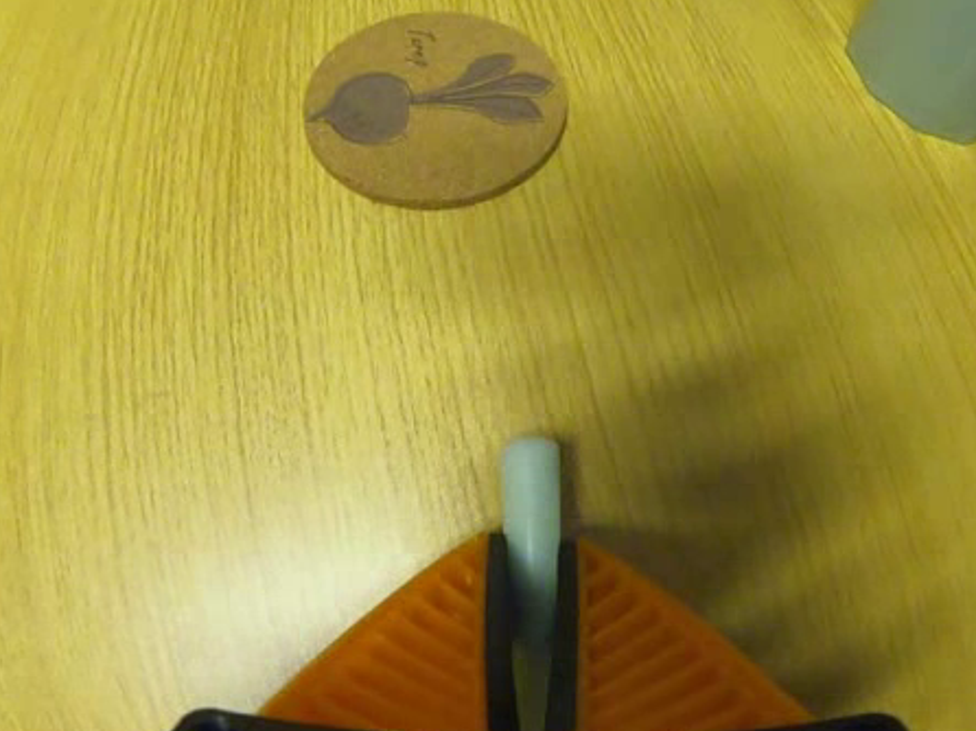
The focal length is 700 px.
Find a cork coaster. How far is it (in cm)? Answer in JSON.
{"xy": [436, 110], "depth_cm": 20.2}
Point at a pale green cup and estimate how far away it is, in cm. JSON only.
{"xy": [966, 27], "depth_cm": 18.9}
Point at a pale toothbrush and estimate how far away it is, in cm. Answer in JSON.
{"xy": [530, 480], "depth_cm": 14.6}
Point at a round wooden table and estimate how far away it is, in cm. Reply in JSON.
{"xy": [20, 344], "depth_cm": 15.8}
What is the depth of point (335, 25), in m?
0.225
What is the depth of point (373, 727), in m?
0.076
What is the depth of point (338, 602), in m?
0.141
